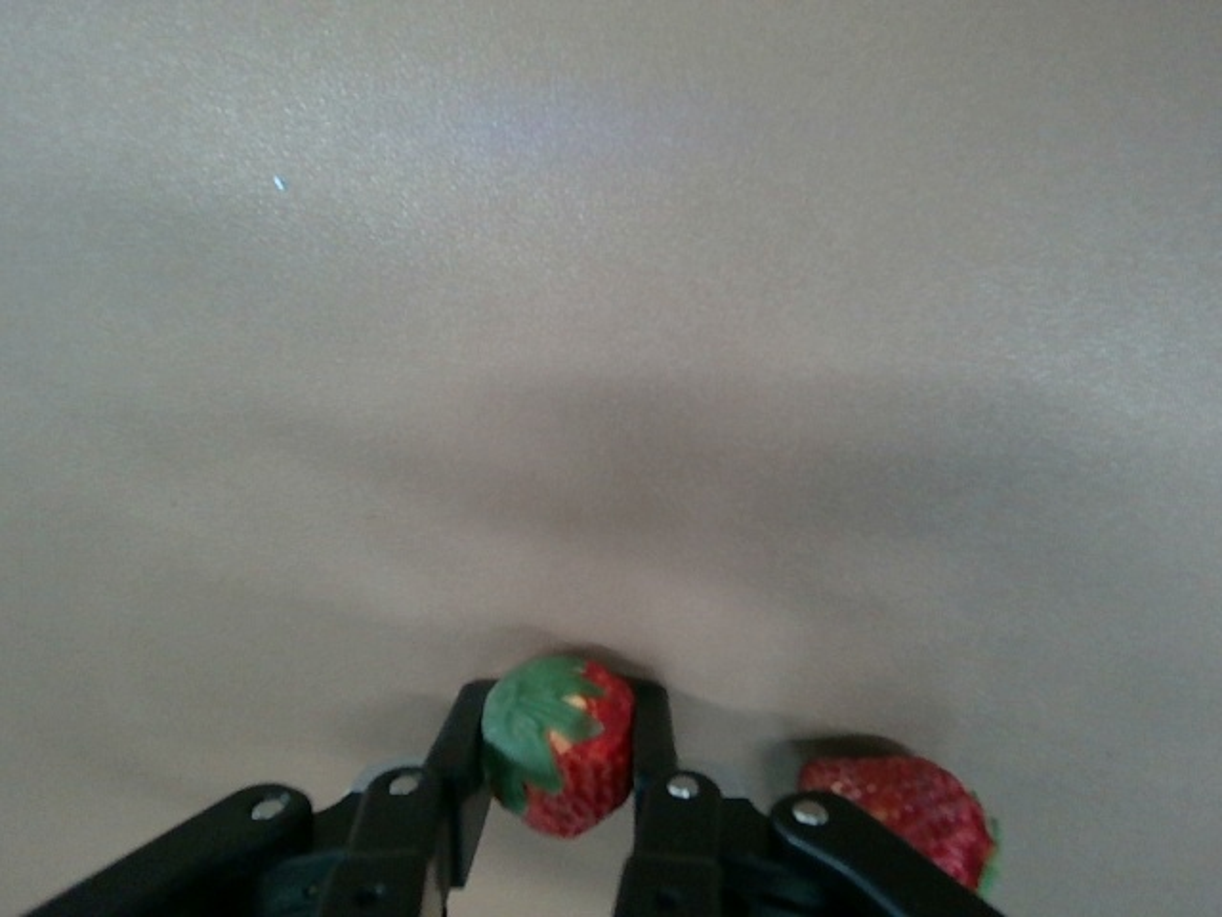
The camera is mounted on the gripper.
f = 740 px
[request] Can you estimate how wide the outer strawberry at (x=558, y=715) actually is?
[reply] Approximately 0.027 m.
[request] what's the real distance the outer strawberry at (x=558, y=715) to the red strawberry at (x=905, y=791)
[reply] Approximately 0.069 m.
